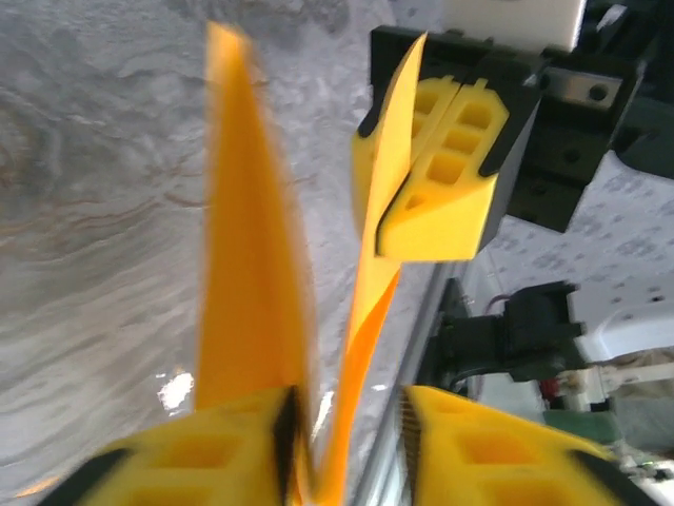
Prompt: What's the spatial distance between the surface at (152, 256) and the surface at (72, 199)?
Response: About 42 mm.

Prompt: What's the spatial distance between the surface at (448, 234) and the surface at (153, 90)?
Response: About 176 mm.

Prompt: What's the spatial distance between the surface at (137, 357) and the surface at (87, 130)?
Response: About 104 mm.

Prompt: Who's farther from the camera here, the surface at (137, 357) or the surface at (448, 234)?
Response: The surface at (137, 357).

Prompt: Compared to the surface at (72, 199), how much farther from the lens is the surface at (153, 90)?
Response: About 43 mm.

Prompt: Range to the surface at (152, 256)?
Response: About 198 mm.

